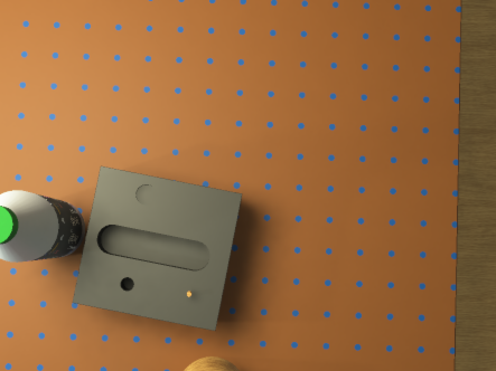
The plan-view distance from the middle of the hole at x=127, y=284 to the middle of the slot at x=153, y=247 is 4.2 centimetres.
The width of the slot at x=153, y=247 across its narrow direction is 2.9 centimetres.
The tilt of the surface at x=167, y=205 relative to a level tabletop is 0 deg.
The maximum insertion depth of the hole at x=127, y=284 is 2.2 centimetres.
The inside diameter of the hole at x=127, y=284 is 1.3 centimetres.
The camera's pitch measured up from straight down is 6 deg.
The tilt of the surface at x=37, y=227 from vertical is 26 deg.
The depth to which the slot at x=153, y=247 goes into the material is 2.0 centimetres.
